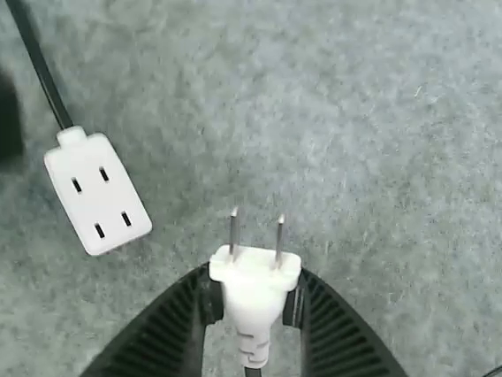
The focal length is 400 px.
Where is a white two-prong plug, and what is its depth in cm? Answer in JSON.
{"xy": [257, 276], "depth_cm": 11.4}
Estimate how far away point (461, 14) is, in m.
0.252
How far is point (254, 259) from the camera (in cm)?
11.8
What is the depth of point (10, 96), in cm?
17.7
